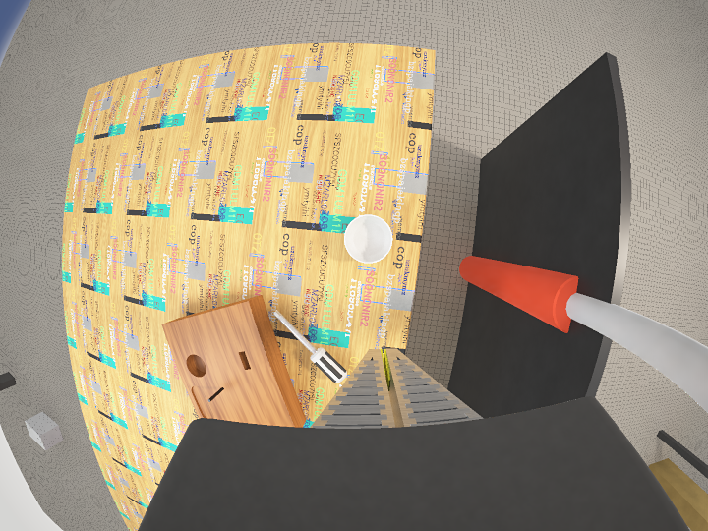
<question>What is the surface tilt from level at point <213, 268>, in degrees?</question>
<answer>0°</answer>
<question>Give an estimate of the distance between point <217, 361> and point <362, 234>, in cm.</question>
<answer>28.3 centimetres</answer>
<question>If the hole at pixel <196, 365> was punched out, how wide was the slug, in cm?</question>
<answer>3.9 centimetres</answer>
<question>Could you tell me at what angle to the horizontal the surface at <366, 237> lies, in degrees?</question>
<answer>0°</answer>
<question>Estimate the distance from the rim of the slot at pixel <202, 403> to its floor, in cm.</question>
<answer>0.5 centimetres</answer>
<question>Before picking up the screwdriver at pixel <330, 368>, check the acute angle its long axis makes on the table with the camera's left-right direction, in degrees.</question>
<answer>45°</answer>
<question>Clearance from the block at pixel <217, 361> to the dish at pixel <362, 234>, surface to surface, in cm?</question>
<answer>14.9 centimetres</answer>
